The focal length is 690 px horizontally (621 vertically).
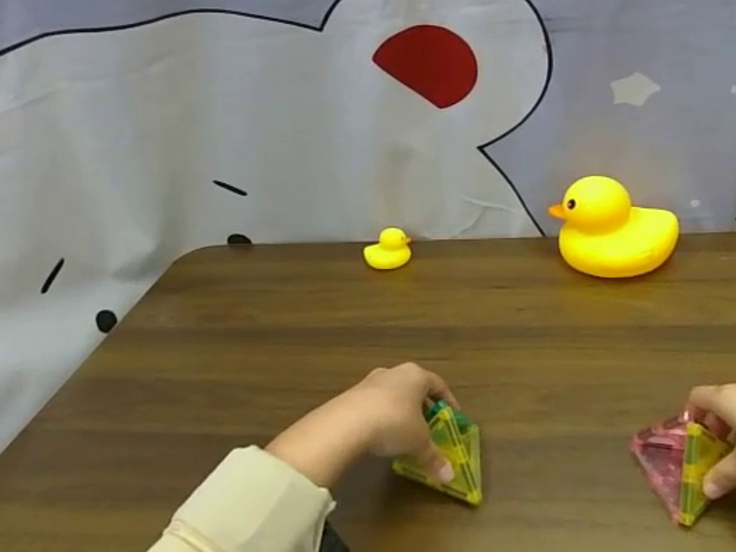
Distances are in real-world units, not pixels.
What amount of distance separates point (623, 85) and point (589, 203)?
13.4 centimetres

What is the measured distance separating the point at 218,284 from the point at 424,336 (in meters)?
0.27

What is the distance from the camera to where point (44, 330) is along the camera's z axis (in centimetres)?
73.1

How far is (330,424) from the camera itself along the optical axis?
0.42 meters

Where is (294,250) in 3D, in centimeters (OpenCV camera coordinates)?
(-8.9, -3.7, 87.3)

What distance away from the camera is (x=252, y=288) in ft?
2.58

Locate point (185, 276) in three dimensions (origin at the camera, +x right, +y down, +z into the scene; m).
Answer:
(-0.210, -0.002, 0.844)

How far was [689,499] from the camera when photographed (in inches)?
17.46

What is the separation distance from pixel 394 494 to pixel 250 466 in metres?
0.15

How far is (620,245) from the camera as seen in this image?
65.7cm

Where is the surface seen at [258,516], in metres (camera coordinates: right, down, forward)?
(-0.053, 0.132, 0.373)

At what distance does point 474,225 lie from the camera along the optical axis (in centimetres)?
78.8

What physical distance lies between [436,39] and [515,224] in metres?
0.25

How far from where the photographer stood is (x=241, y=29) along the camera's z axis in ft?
2.27

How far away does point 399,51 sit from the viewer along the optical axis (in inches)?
26.56

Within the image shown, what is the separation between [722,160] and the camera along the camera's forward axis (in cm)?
66.8

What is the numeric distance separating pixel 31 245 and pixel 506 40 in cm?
51.7

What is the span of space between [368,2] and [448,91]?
0.12 meters
